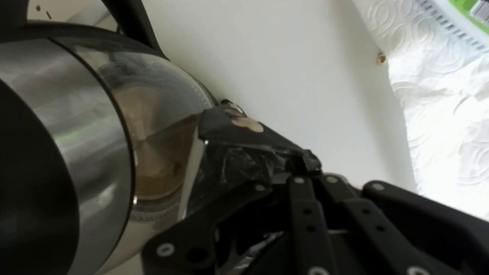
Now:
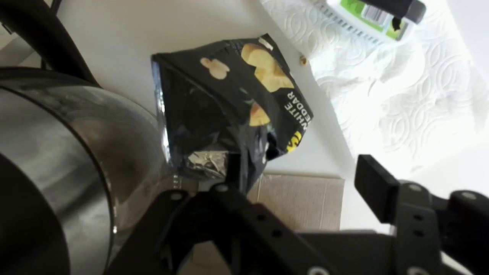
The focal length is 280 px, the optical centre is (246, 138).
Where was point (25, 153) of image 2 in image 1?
[57, 115]
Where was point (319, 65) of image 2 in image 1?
[400, 67]
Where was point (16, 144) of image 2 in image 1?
[52, 103]
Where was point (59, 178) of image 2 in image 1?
[86, 143]
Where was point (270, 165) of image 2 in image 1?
hidden
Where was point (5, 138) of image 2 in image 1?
[43, 96]
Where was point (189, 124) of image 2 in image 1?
moved
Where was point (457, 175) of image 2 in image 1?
out of view
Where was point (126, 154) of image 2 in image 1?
[162, 130]
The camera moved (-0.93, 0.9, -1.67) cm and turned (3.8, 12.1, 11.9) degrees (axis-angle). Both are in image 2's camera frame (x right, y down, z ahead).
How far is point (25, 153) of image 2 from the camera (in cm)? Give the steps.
Match in image 1: (57, 115)
Lens distortion: small
Without the rotation = (57, 115) rotated by (-3.8, -12.1, -11.9) degrees = (-44, 185)
Parallax in x = -44 - 25 = -69 px
Pixels from centre = -44 - 246 = -290 px
Depth = (focal length * move right - pixels from centre * move ahead) / parallax = (280 * (-0.93) - (-290) * (-1.67)) / (-69) = (-260.4 - 484.3) / (-69) = -744.7 / (-69) = 10.8 cm
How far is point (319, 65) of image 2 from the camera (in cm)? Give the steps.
Match in image 1: (400, 67)
Lens distortion: small
Without the rotation = (400, 67) rotated by (-3.8, -12.1, -11.9) degrees = (315, 70)
Parallax in y = 70 - 65 = 5 px, too small to triangulate
Estimated depth ≈ 28.5 cm
